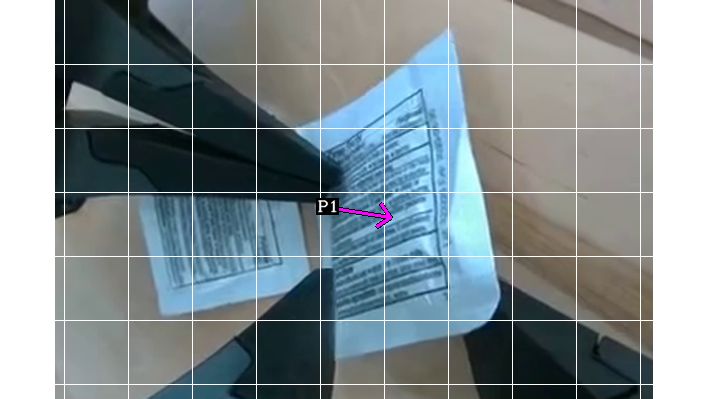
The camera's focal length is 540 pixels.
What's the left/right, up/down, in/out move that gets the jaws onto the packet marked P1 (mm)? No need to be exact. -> Move the gripper 5 millimeters left, 13 millimeters up and 11 millimeters forward.
